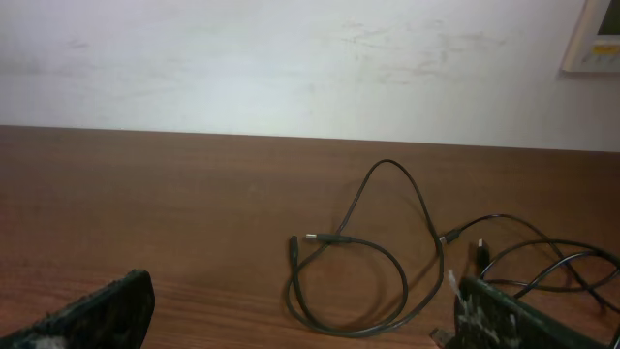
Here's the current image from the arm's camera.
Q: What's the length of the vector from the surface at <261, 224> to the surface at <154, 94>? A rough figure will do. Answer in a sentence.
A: The surface at <261, 224> and the surface at <154, 94> sit about 42 cm from each other.
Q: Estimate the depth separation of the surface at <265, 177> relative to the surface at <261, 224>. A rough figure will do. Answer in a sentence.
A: Relative to the camera, the surface at <265, 177> is deeper than the surface at <261, 224> by 11 cm.
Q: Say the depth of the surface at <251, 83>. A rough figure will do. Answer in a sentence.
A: The surface at <251, 83> has a depth from the camera of 61 cm.
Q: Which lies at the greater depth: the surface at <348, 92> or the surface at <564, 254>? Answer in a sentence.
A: Comparing the surface at <564, 254> and the surface at <348, 92>, the more distant object is the surface at <348, 92>.
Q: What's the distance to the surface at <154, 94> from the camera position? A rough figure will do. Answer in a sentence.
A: Measured from the camera, the surface at <154, 94> is 64 cm away.
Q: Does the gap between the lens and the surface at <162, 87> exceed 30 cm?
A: yes
